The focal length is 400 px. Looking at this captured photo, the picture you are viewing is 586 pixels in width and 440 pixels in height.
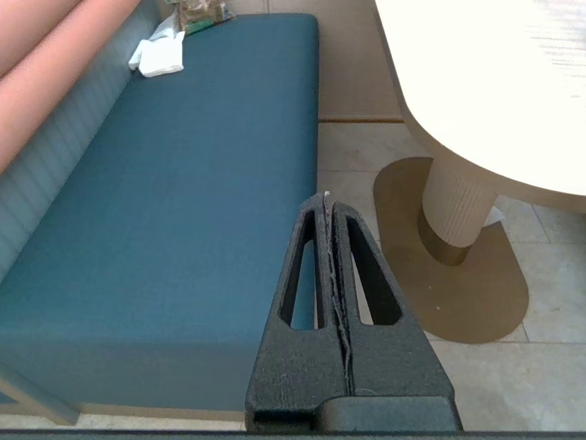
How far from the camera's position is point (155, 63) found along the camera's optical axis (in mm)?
1057

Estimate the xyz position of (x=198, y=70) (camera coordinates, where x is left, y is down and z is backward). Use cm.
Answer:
(24.5, -38.7, -103.4)

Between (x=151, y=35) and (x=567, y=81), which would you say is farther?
(x=151, y=35)

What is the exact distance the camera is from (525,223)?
1.304 metres

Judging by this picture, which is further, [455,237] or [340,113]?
[340,113]

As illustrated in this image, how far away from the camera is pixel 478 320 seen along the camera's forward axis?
101.6cm

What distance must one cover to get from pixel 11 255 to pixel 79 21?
42.6 cm

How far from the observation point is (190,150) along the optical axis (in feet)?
2.634

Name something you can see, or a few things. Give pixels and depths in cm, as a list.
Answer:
- blue bench seat (172, 201): 69.9 cm
- ribbed table leg (456, 208): 100.1 cm

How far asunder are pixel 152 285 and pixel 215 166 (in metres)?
0.278

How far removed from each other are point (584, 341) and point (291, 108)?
0.962m

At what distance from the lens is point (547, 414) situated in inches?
36.10

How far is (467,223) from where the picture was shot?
1022 mm

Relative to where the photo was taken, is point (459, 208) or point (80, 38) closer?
point (80, 38)

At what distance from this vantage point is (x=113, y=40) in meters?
0.972

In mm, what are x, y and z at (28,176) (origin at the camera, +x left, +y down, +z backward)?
(439, -73, -657)

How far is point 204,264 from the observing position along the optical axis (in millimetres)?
604

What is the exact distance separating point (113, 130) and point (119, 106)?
0.326 feet
